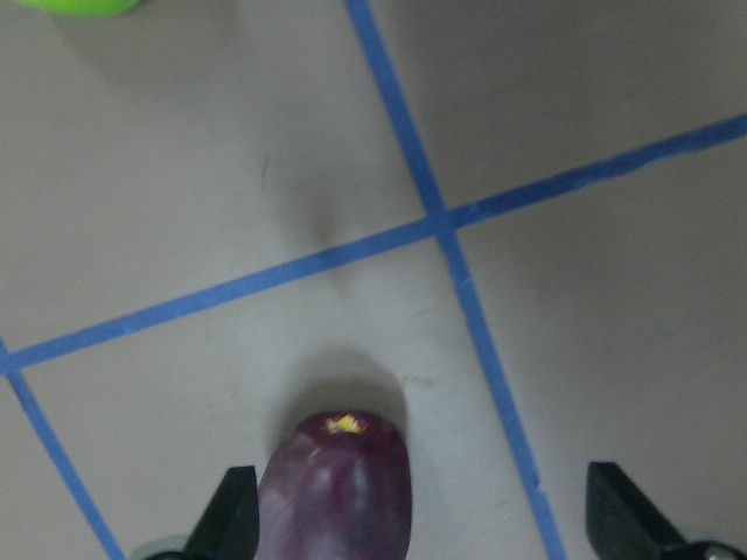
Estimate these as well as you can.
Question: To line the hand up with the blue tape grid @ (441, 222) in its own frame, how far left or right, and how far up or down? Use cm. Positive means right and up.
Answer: (1.8, 7.4)

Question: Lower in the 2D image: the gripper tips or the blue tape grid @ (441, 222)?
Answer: the gripper tips

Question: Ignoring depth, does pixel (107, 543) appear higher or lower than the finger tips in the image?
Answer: lower

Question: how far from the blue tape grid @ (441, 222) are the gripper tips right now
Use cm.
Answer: 13.0

